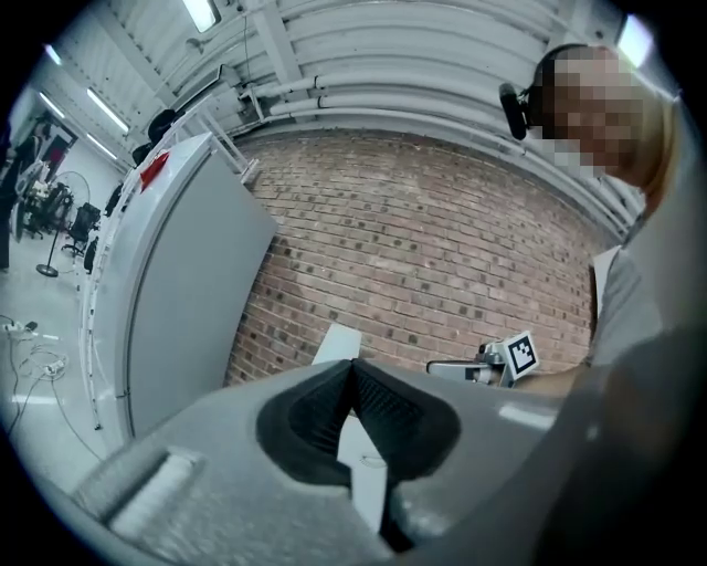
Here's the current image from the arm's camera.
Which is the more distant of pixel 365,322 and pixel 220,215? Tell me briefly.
It would be pixel 365,322.
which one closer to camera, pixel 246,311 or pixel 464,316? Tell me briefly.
Should be pixel 464,316.
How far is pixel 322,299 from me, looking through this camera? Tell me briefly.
The depth is 77.0 centimeters.
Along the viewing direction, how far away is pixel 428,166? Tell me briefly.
Depth: 88.8 centimeters.
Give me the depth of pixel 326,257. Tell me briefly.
Looks like 81.9 centimeters.
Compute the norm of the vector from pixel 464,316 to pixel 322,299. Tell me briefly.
I'd say 66.1 centimeters.
